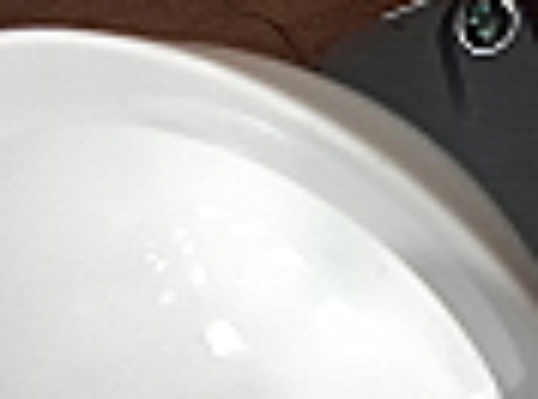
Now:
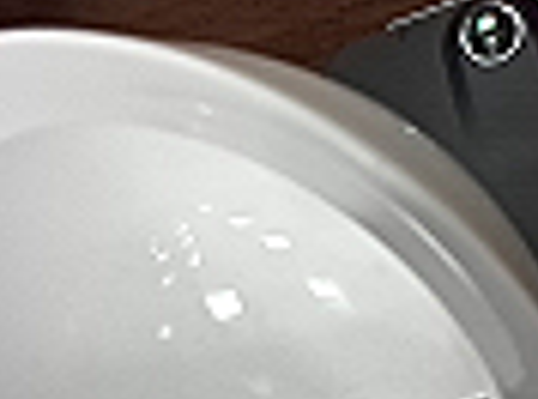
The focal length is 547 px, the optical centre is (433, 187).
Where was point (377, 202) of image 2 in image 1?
moved
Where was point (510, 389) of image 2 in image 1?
moved
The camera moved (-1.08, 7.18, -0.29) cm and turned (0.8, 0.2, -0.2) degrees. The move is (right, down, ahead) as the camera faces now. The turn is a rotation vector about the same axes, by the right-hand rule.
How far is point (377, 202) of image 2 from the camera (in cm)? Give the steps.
In image 1: it moved, so can't triangulate
Depth by eye ≈ 12.0 cm
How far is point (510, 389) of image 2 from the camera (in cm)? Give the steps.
In image 1: it moved, so can't triangulate
Depth by eye ≈ 12.9 cm
